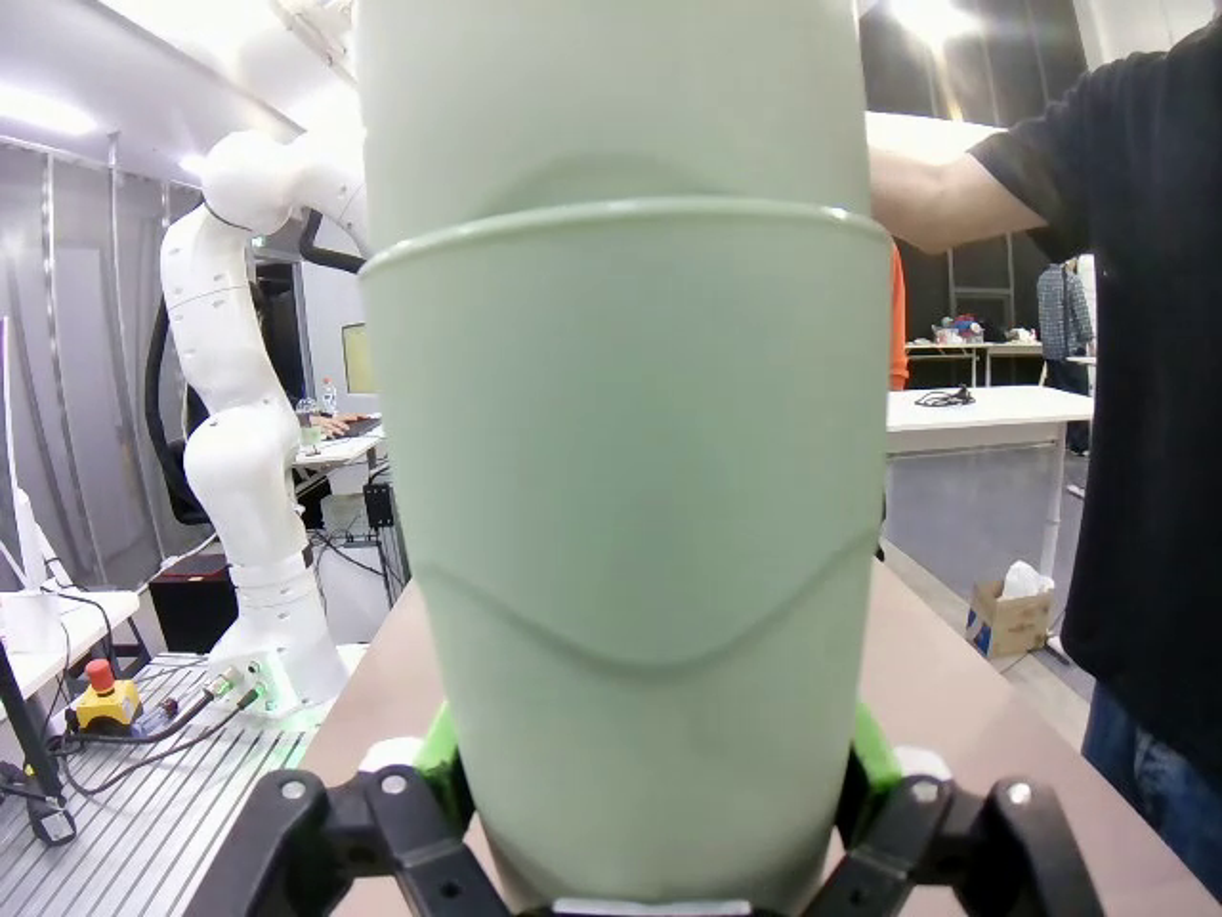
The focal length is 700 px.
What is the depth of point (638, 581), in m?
0.072
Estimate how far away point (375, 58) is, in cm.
7.0
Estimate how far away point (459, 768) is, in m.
0.107
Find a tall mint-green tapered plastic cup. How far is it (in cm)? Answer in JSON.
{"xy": [634, 390], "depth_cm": 6.6}
